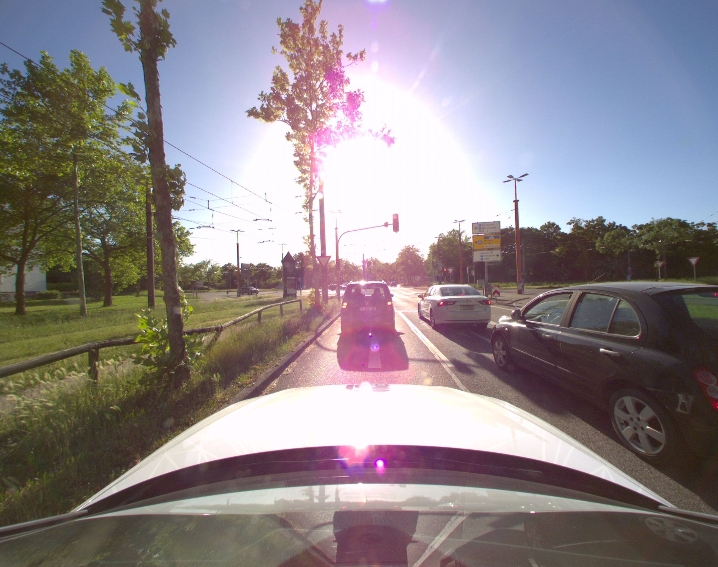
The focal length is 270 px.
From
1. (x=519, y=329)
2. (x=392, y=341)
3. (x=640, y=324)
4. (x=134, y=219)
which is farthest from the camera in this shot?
(x=134, y=219)

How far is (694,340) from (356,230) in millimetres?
16539

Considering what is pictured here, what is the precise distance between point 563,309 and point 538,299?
3.89 feet

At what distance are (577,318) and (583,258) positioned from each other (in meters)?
70.8

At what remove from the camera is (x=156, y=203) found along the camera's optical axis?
3.72 m

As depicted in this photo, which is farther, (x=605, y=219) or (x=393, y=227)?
(x=605, y=219)

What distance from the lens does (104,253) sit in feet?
87.6

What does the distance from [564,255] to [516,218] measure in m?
45.5

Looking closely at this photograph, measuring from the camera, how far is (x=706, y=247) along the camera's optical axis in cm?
5141

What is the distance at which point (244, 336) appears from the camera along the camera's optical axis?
228 inches

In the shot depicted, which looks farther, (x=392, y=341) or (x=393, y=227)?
(x=393, y=227)

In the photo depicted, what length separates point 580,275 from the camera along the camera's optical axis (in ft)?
196

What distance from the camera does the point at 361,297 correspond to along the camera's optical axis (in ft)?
32.1

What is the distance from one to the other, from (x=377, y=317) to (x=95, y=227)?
33731 mm

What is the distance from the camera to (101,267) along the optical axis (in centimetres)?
2777

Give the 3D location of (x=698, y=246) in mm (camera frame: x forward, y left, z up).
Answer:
(50330, -62625, 6564)

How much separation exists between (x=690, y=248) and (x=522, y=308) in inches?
2862

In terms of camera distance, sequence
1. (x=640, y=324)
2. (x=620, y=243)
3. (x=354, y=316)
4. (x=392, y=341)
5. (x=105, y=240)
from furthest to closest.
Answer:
(x=620, y=243) → (x=105, y=240) → (x=354, y=316) → (x=392, y=341) → (x=640, y=324)

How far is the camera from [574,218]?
2490 inches

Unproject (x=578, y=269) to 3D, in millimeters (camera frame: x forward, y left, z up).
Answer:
(59729, -47653, 2692)

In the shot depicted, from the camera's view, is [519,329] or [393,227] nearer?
[519,329]

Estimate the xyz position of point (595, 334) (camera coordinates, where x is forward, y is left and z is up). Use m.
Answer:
(2.89, -2.49, -0.56)

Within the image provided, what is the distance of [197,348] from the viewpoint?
3.83 m
